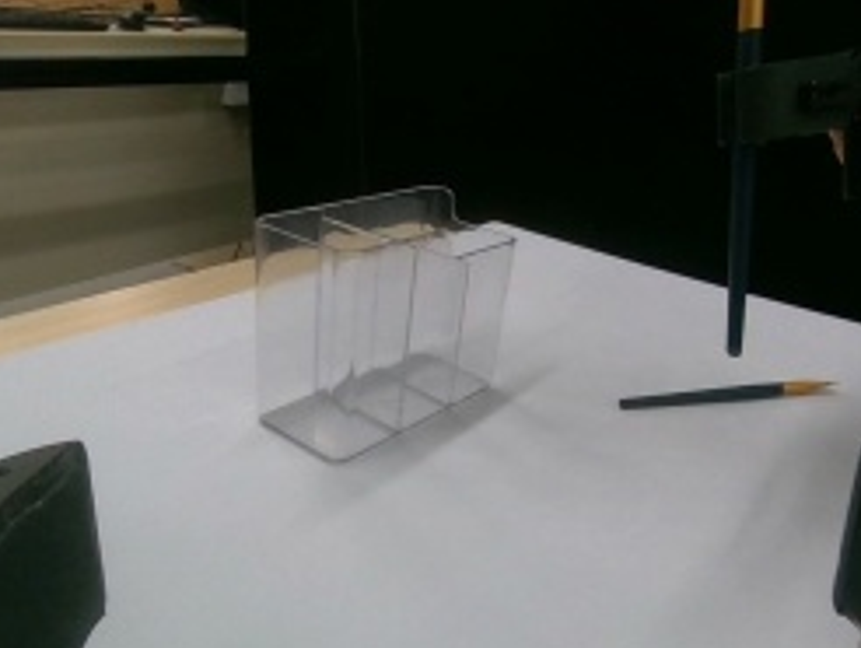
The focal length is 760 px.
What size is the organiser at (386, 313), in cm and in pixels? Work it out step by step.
True size ≈ 12.6 cm
Edges: (384, 194), (384, 443)
Apparent size = 443 - 194 = 249 px
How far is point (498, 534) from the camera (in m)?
0.313
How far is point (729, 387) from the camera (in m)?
0.452
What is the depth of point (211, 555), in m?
0.287
